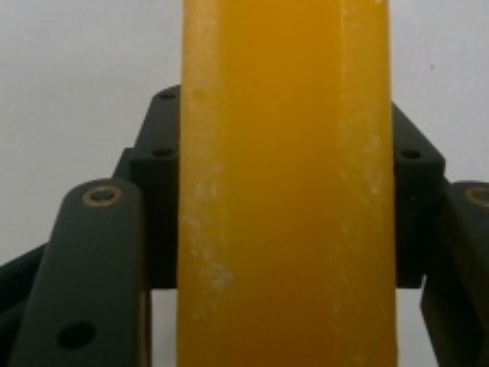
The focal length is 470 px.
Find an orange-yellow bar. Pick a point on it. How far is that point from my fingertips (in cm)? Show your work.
Where the fingertips would meet: at (257, 114), depth ≈ 10.8 cm
Orange-yellow bar: at (285, 200), depth ≈ 7.2 cm
Forward = object depth − fingertip depth = 7.2 − 10.8 = -3.6 cm
Right of the fingertips ≈ 0.3 cm
Down from the fingertips ≈ 1.5 cm
Total distance = √(forward² + right² + down²) = √((-3.6)² + 0.3² + 1.5²) = 3.9 cm
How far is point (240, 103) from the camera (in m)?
0.07
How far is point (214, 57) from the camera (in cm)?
7.5
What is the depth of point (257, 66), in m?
0.07
